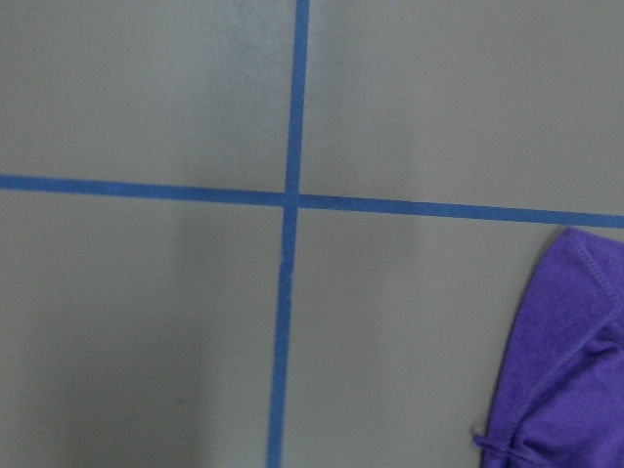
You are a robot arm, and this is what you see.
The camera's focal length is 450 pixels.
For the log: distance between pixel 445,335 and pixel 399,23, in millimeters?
235mm
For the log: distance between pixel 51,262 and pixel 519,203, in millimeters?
331mm
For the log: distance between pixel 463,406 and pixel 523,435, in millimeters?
41mm
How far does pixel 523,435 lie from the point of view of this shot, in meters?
0.303m
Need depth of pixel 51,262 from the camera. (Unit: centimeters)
29.5cm
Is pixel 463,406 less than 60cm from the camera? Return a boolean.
true
